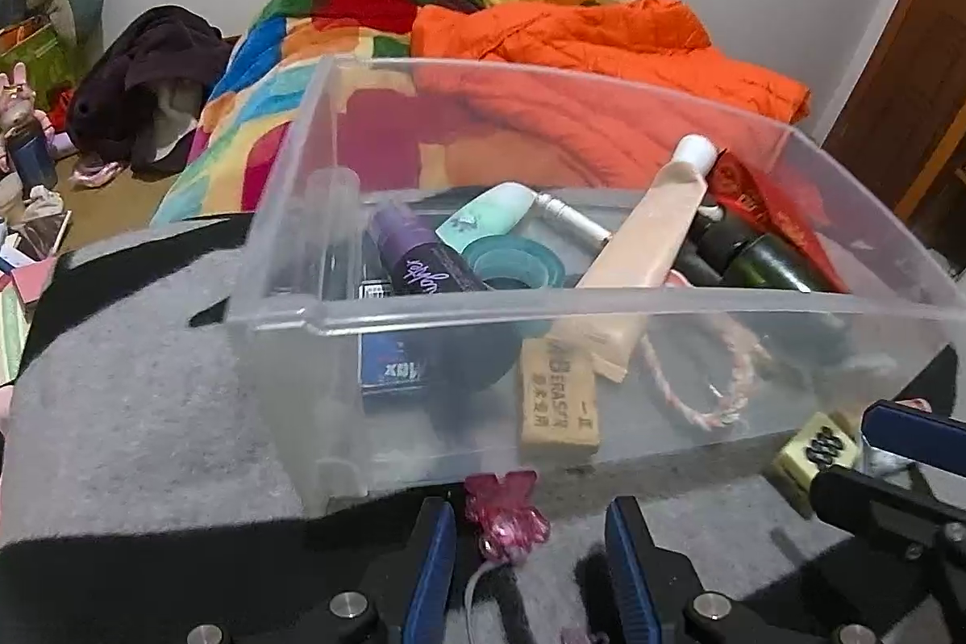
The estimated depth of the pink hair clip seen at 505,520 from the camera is 132mm.
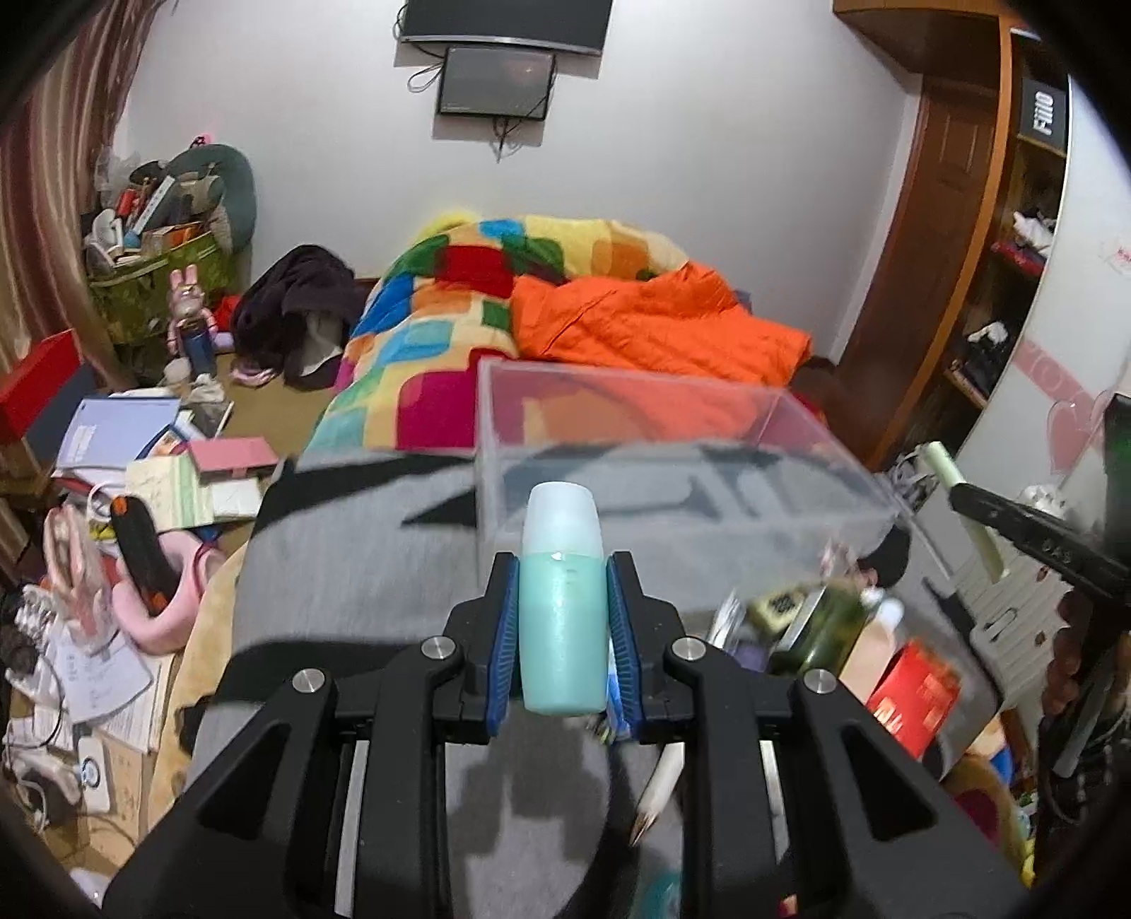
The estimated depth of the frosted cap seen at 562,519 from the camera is 124mm.
